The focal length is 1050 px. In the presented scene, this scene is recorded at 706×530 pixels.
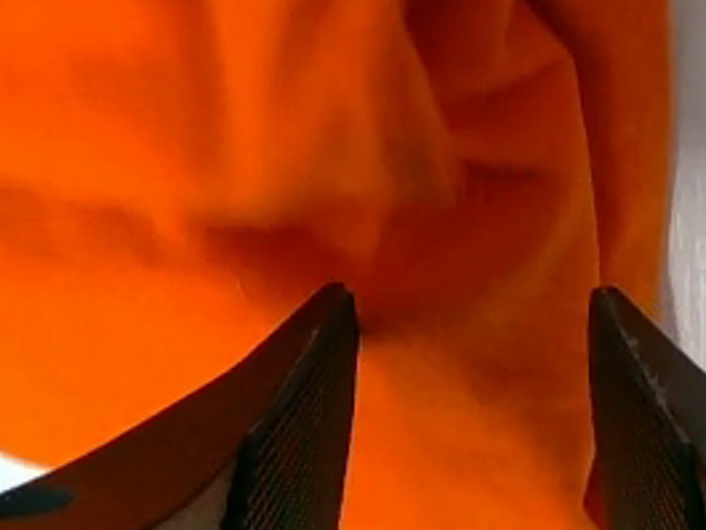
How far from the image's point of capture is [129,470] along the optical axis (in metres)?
0.09

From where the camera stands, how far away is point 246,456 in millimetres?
89

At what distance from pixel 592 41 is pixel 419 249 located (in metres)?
0.04

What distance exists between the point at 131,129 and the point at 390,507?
75 millimetres

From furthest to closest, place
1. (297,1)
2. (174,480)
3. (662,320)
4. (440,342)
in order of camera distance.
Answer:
(662,320) > (440,342) > (297,1) > (174,480)

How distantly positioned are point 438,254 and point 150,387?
58mm

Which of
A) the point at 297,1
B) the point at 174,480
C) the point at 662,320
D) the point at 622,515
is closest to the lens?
the point at 174,480

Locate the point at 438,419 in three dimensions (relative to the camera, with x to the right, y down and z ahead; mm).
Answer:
(13, 23, 161)

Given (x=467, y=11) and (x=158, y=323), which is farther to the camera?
(x=158, y=323)

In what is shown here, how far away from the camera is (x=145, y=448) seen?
9.1 cm

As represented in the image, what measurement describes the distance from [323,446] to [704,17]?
0.297 feet

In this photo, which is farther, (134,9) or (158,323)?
(158,323)

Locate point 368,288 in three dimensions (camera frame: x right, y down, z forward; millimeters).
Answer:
(3, 3, 155)

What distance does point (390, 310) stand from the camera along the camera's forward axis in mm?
155

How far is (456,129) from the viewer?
144mm

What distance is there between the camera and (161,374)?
17.9cm

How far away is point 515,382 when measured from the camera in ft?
0.52

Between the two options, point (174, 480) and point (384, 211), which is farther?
point (384, 211)

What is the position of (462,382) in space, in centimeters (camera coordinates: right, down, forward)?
(1.7, 1.7, 15.7)

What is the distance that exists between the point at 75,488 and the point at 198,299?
0.285ft

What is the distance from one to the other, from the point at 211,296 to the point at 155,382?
0.02 meters

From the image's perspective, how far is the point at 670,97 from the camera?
0.16 m

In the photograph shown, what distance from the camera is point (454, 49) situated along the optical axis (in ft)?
0.46
